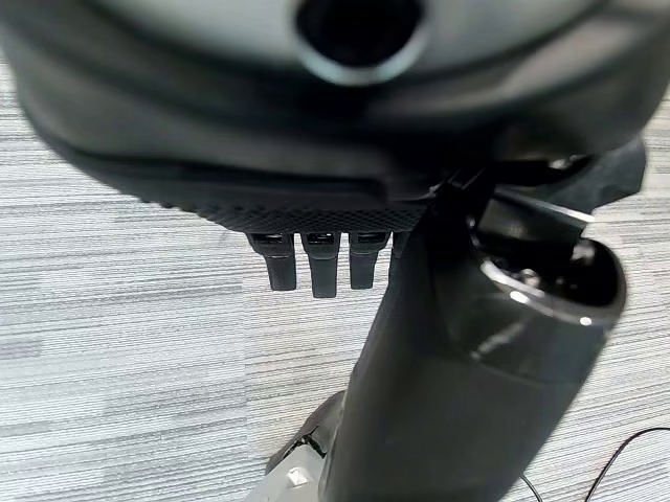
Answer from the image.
Prompt: please estimate depth for the surface at (630, 150)
A. 3 centimeters B. 11 centimeters C. 6 centimeters D. 19 centimeters
Response: C

Prompt: Estimate the true distance between the surface at (630, 150) and the surface at (92, 35).
A. 9 centimeters B. 4 centimeters C. 6 centimeters
Response: A

Prompt: Tell me: the surface at (414, 269) or the surface at (164, 265), which is nearer the camera?
A. the surface at (414, 269) B. the surface at (164, 265)
Response: A

Prompt: Next: the surface at (424, 436) or the surface at (247, 413), which is closer to the camera?
A. the surface at (247, 413) B. the surface at (424, 436)
Response: B

Prompt: is the surface at (515, 129) further away than 2 centimeters from cam
A. Yes B. No
Response: A

